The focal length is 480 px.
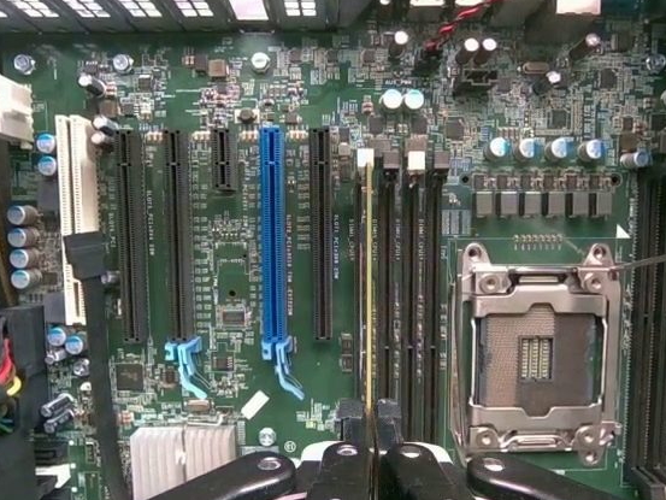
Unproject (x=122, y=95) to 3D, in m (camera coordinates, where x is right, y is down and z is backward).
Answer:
(-0.091, -0.066, -0.207)

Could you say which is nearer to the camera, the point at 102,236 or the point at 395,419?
the point at 395,419

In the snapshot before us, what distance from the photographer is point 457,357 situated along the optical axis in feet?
0.681

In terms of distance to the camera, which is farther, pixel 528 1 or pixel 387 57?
pixel 387 57

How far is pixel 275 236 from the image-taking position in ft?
0.663

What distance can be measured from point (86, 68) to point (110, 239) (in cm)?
7.4

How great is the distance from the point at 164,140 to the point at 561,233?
0.578 feet

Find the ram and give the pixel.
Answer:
[370, 275]

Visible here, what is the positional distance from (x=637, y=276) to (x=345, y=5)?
0.572ft

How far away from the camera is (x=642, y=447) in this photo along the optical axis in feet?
0.686

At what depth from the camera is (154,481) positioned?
0.204 metres

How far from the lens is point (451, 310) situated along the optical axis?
209 millimetres

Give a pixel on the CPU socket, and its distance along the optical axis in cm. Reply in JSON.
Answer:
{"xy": [536, 352], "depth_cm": 20.8}

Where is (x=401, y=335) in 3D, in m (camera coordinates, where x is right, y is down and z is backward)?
(0.030, 0.038, -0.208)

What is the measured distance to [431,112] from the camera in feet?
0.677

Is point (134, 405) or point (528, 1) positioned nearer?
point (528, 1)

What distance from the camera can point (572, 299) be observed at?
8.01 inches

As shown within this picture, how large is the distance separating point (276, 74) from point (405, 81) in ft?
0.182

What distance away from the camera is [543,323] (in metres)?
0.207
